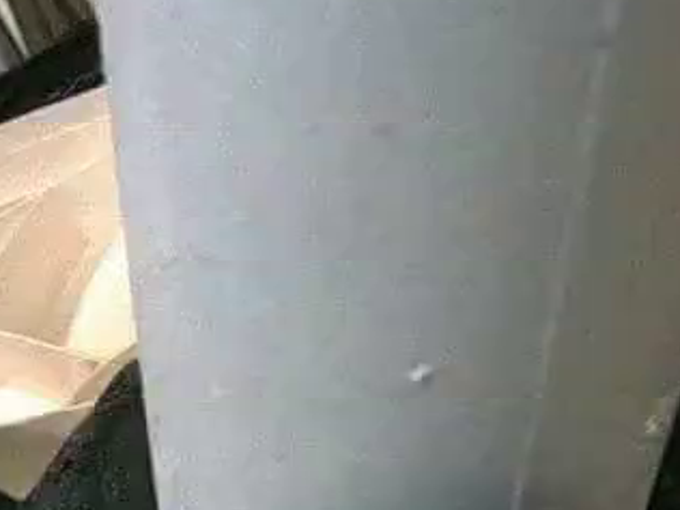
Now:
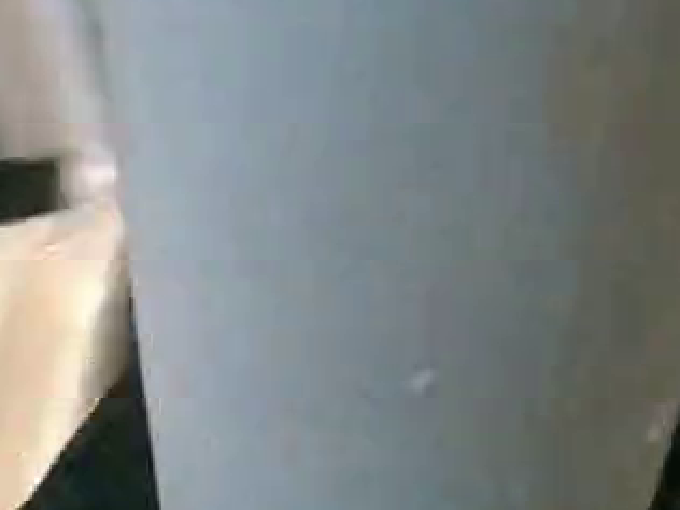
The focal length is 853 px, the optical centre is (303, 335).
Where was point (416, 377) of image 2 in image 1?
moved
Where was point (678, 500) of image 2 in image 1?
on the gripper
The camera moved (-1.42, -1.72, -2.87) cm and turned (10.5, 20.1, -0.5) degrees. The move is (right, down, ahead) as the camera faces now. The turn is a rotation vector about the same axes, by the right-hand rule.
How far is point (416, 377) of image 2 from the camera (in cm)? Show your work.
Match in image 1: it moved, so can't triangulate
Depth ≈ 5.3 cm
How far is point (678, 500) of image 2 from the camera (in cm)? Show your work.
Match in image 1: it moves with the camera, so can't triangulate
Depth ≈ 7.4 cm
